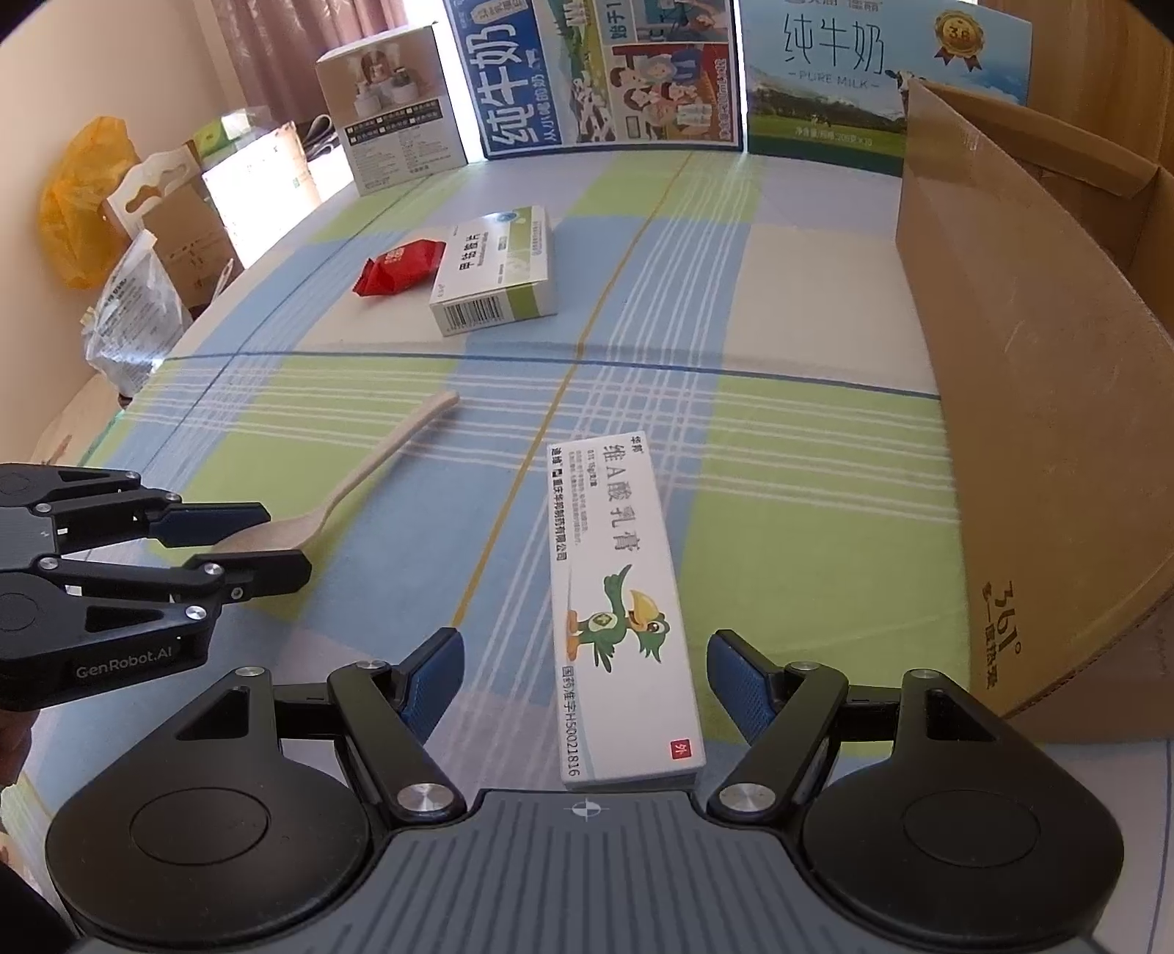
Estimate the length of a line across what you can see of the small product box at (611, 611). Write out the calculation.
Real size ≈ 3.8 cm
Opposite edges: (552, 618), (678, 605)
Size in pixels = √((678 − 552)² + (618 − 605)²) = 127 px
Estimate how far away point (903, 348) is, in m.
0.251
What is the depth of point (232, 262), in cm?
91.1
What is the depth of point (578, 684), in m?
0.149
